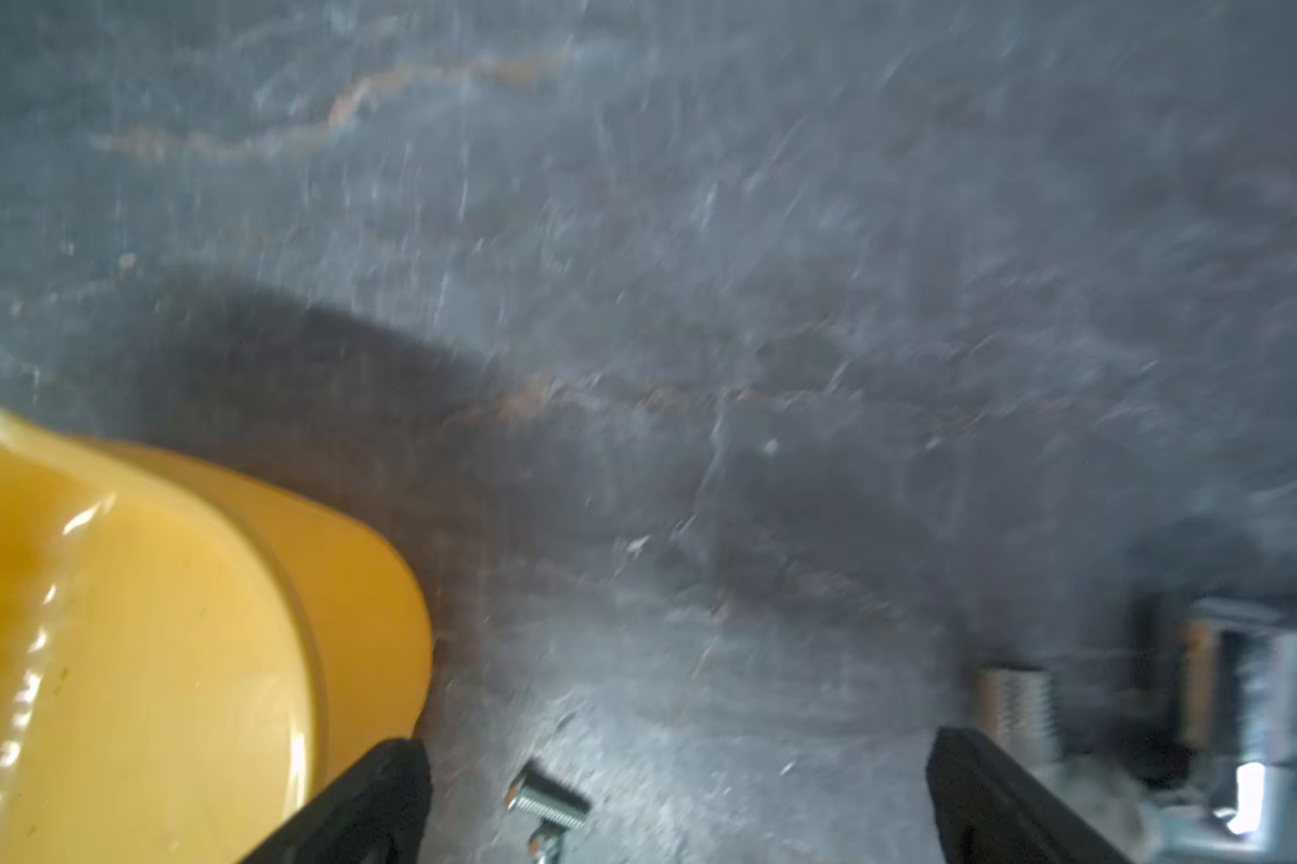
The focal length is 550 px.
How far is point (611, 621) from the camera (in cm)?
16.6
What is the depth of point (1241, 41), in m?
0.151
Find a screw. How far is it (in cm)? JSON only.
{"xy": [529, 798], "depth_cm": 16.6}
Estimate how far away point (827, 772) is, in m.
0.156
